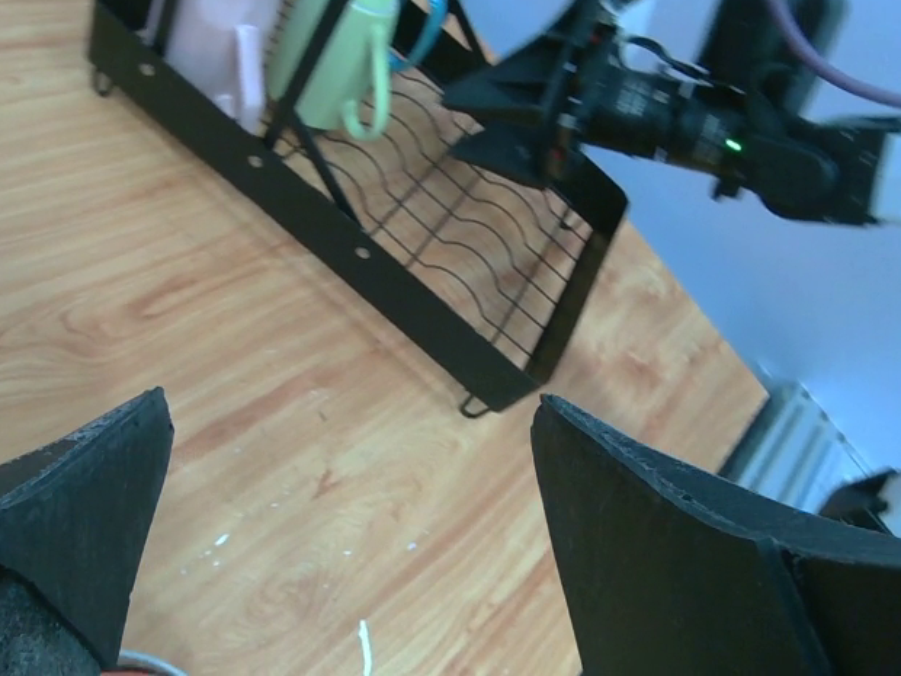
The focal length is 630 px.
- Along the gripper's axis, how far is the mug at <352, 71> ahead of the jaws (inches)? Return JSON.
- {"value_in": 14.5}
